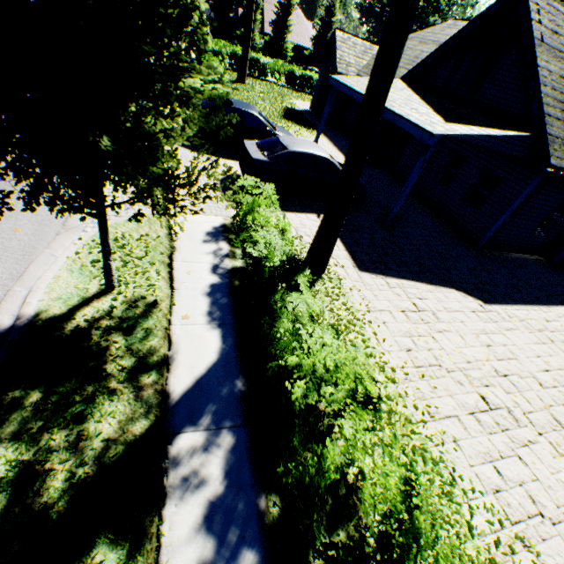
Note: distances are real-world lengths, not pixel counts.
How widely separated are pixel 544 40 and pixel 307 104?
1961cm

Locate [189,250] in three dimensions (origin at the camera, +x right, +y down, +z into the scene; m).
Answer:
(-2.07, -0.70, 6.34)

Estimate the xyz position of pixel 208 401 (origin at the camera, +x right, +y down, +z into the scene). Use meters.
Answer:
(-1.06, 1.71, 4.05)

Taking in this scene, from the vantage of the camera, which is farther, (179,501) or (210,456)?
(210,456)

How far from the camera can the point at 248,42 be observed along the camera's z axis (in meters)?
22.6

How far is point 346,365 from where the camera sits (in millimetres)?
3621

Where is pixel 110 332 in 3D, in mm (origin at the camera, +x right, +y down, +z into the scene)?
(-2643, 781, 4348)

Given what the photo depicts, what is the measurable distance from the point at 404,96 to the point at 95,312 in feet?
45.1

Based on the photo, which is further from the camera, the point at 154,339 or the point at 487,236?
the point at 487,236

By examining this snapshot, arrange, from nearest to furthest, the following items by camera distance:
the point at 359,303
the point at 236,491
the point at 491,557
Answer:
the point at 236,491, the point at 491,557, the point at 359,303

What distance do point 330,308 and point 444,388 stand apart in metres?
2.71

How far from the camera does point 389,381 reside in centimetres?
521

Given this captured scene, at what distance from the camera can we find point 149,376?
404 centimetres

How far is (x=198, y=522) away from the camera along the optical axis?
308 cm

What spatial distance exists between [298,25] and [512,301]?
180 feet

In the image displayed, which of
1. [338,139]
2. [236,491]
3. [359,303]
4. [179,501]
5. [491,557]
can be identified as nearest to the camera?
[179,501]

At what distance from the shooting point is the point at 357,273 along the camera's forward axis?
7.70 m

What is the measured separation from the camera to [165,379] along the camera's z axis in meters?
4.11

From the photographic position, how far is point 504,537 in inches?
153

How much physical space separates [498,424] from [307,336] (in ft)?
14.8

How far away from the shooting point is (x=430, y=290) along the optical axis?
8102 mm

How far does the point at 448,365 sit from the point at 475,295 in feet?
12.1
